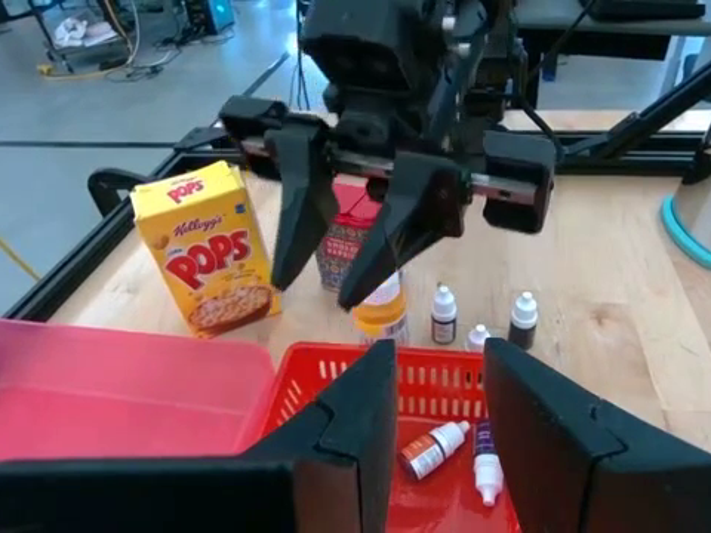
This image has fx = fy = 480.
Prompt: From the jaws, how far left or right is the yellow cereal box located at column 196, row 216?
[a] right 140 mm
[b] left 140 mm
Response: [b]

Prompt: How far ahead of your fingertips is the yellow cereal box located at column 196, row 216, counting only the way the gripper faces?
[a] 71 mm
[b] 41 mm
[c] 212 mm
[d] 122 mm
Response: [c]

